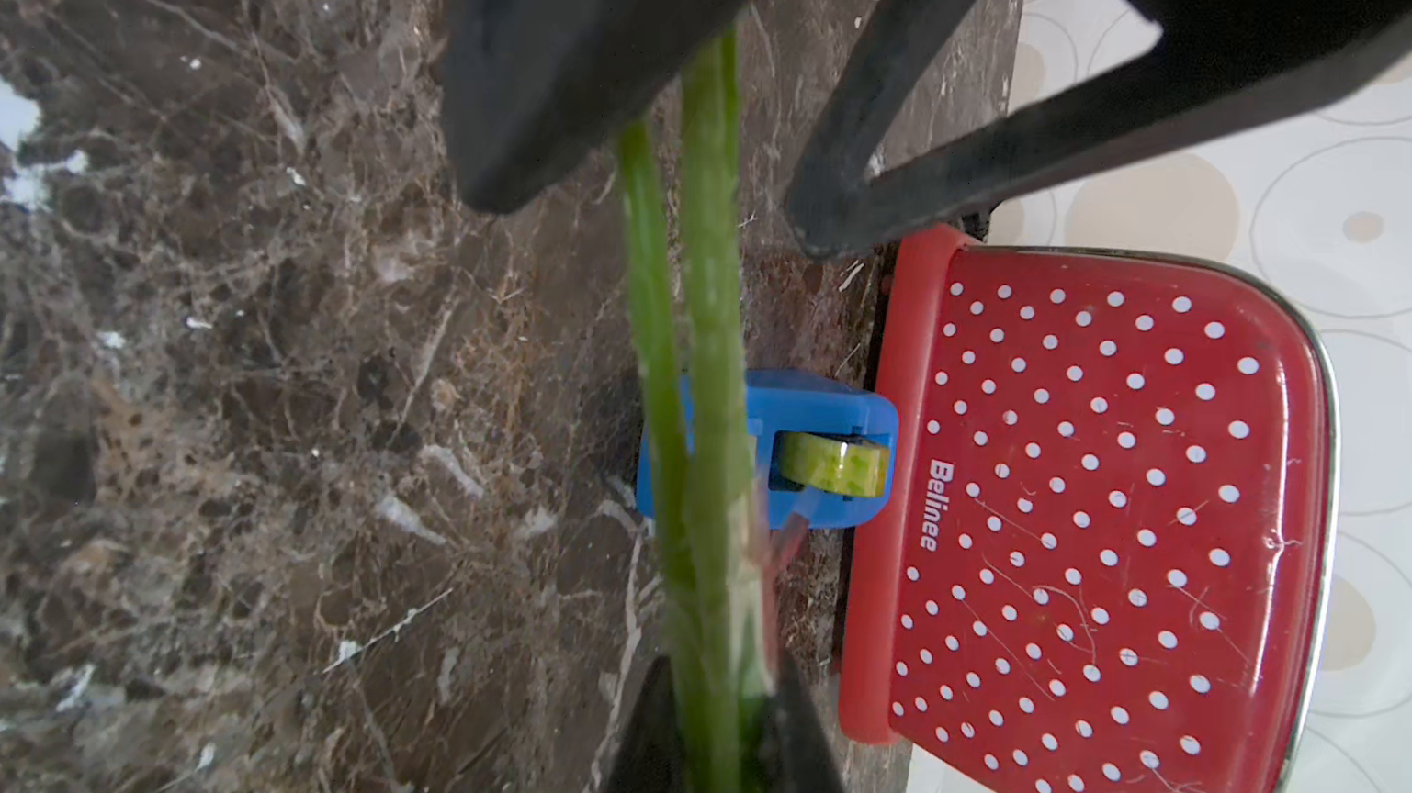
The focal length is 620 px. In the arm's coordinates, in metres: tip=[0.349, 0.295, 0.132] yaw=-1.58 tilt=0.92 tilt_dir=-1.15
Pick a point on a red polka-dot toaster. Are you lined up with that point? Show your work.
Red polka-dot toaster: pixel (1096, 551)
Where the gripper would land if lowered straight down: (403, 491)
Gap right in the image ≈ 0.231 m
Gap up in the image ≈ -0.057 m
Image right, in the arm's axes = (cos(yaw), sin(yaw)) = (cos(-1.58), sin(-1.58)) = (-0.009, -1.000)
Image up, in the arm's axes = (-sin(yaw), cos(yaw)) = (1.000, -0.009)
Move = gap right × image right + gap up × image up = 0.231 × (-0.009, -1.000) + (-0.057) × (1.000, -0.009) = (-0.059, -0.230) m
Target = tip + move = (0.349, 0.295) + (-0.059, -0.230) = (0.290, 0.065) m
Distance to move = √((-0.059)² + (-0.230)²) = 0.237 m
Lined up (within 0.02 m)? 0.237 ≥ 0.02, so no
